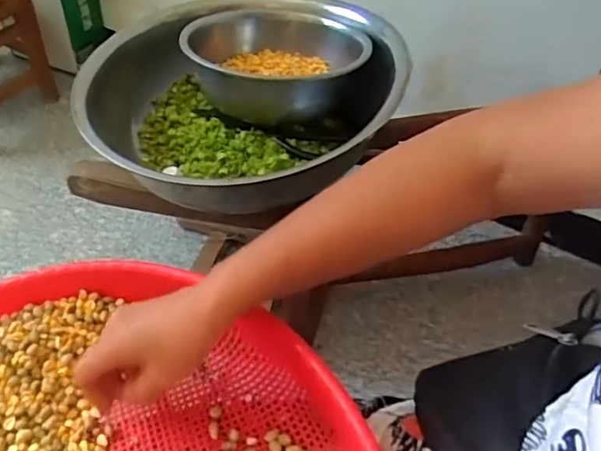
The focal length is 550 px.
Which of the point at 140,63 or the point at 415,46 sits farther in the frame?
the point at 415,46

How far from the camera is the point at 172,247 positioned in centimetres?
106.1

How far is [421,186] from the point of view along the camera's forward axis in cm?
36.5

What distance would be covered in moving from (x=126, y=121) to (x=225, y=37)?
0.618 ft

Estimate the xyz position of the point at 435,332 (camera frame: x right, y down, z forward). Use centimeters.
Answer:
(21.5, 17.3, 98.3)

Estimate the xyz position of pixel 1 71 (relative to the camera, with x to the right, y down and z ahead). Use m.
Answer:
(-0.811, -0.416, 1.361)

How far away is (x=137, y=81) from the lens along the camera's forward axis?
2.430 feet

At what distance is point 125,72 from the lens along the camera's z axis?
2.372 ft

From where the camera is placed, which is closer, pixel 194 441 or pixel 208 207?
pixel 194 441

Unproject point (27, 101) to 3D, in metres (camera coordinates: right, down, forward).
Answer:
(-0.691, -0.314, 1.286)

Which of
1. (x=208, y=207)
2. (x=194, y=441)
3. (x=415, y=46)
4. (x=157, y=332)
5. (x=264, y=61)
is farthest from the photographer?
(x=415, y=46)

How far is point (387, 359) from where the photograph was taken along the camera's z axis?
94.3 centimetres

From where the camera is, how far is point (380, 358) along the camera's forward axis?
37.17 inches

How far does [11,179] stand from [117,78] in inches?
22.56

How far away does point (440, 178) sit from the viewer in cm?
36.1

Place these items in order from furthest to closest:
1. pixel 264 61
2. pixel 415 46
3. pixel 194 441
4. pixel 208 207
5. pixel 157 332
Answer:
pixel 415 46
pixel 264 61
pixel 208 207
pixel 194 441
pixel 157 332

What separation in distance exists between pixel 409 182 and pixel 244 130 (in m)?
0.329

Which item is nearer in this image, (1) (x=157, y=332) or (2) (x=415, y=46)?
(1) (x=157, y=332)

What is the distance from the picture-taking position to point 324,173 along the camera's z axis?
1.701 ft

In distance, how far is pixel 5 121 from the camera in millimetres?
1262

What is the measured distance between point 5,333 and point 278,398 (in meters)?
0.241

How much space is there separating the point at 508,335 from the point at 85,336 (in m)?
0.752

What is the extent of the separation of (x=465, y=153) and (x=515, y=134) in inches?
1.16
